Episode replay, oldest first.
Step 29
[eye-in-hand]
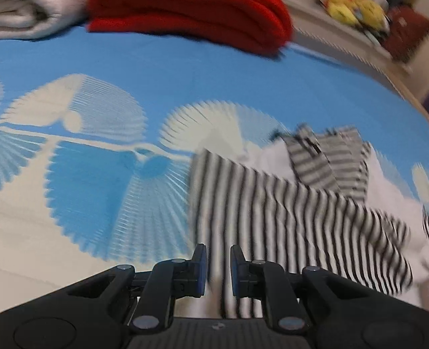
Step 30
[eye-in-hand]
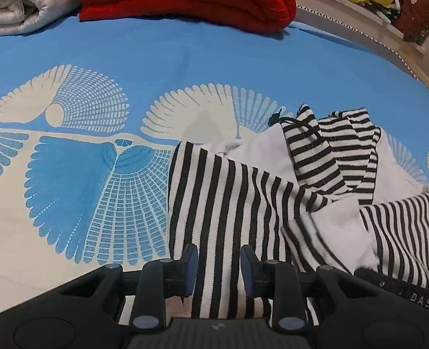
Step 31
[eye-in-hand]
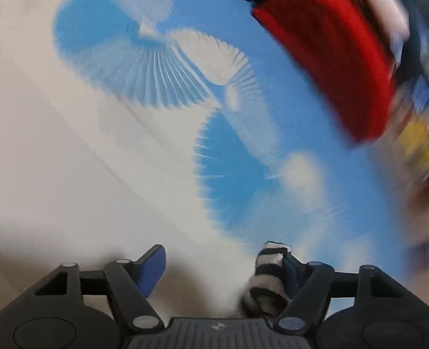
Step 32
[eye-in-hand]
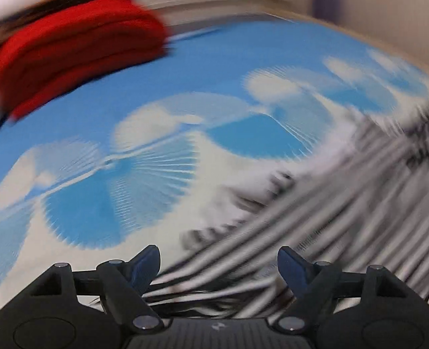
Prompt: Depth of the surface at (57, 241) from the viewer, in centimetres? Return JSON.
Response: {"estimate_cm": 30.8}

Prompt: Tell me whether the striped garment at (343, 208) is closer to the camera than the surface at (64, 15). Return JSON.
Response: {"estimate": true}

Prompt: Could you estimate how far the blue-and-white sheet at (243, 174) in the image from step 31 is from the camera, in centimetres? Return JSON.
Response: {"estimate_cm": 40.2}

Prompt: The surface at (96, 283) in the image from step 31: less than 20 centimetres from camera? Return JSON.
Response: {"estimate": true}

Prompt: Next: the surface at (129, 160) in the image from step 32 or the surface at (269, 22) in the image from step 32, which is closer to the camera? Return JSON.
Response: {"estimate": "surface at (129, 160) in the image from step 32"}

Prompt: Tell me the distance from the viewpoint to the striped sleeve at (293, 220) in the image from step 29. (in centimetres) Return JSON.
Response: {"estimate_cm": 30.0}

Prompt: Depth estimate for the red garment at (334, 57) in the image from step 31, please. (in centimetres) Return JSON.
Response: {"estimate_cm": 60.1}

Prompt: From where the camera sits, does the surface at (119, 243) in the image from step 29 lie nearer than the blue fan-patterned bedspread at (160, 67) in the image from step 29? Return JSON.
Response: {"estimate": true}

